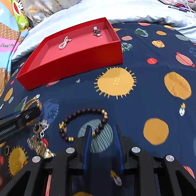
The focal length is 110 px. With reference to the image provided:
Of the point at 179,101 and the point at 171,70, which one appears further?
the point at 171,70

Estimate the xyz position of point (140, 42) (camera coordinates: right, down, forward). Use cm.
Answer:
(10.6, -14.5, 25.0)

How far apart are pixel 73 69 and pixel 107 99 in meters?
0.094

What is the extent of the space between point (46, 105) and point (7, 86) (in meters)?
0.283

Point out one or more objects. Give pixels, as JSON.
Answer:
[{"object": "dark beaded bracelet", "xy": [84, 123]}]

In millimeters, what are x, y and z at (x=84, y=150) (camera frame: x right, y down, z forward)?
(-10, 39, 77)

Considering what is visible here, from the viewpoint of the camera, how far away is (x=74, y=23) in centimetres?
40.6

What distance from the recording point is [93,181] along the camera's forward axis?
108 mm

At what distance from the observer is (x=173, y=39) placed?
0.235 metres

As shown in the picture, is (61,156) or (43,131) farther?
(43,131)

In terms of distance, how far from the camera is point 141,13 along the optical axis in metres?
0.334

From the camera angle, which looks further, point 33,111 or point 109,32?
point 109,32

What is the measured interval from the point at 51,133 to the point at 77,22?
0.455 meters

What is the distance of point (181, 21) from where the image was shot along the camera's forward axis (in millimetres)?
287

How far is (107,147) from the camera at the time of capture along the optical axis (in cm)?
13.0

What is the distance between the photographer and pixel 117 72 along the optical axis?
0.200m

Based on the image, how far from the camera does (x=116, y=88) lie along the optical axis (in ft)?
0.589

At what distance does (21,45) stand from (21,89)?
1.336 feet
